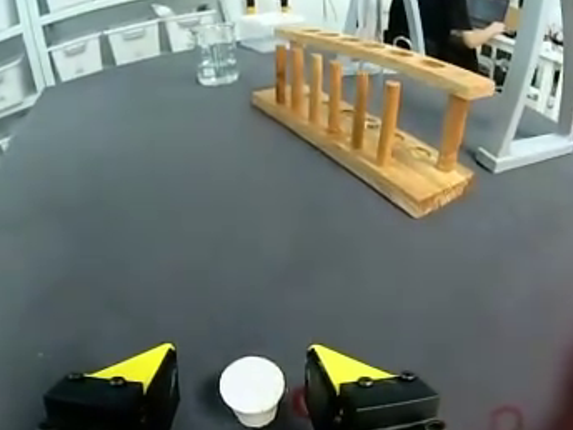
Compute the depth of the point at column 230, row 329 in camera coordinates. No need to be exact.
6 in
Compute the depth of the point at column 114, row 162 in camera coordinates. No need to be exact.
11 in
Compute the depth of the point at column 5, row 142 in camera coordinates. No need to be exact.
59 in
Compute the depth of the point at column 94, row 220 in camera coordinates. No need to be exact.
9 in
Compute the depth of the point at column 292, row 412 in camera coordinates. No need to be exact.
5 in
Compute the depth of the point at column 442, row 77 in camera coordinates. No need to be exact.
7 in
